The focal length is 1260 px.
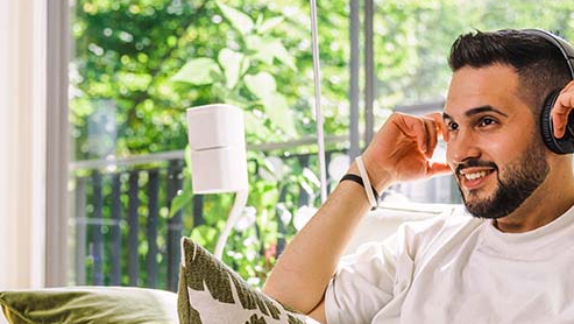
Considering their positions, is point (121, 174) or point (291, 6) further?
point (291, 6)

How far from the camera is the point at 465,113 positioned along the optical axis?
206cm

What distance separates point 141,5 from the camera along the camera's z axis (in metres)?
5.61

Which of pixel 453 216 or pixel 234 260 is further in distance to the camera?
pixel 234 260

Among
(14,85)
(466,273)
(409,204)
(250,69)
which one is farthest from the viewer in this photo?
(250,69)

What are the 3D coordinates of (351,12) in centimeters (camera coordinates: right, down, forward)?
(20, -47, 398)

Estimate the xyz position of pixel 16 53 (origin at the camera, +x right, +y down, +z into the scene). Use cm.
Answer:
(-92, -37, 428)

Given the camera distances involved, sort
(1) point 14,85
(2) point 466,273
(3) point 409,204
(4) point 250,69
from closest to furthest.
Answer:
(2) point 466,273 → (3) point 409,204 → (1) point 14,85 → (4) point 250,69

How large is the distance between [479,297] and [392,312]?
18 centimetres

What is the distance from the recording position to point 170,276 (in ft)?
14.8

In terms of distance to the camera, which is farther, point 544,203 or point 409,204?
point 409,204

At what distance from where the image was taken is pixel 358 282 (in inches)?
84.5

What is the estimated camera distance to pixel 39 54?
14.0ft

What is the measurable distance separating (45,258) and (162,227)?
1.56 ft

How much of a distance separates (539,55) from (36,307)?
1.03 meters

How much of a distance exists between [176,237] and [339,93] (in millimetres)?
1358

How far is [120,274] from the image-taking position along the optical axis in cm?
451

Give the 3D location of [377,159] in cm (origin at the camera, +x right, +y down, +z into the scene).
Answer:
(16, -1, 229)

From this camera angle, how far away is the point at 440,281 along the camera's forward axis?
1.99 m

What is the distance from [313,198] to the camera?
4.40 meters

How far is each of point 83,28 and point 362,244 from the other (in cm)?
274

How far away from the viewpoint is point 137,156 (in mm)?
4723

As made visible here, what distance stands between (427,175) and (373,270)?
304mm
